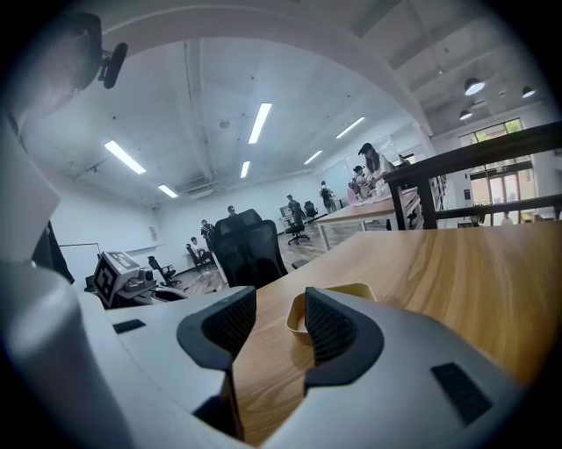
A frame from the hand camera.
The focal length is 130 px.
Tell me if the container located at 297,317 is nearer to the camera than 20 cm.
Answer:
no
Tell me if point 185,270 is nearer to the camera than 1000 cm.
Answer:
yes
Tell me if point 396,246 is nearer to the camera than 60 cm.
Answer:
yes
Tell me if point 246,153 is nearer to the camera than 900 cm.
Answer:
yes
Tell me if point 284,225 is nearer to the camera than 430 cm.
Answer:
no
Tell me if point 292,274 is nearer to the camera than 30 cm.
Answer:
no
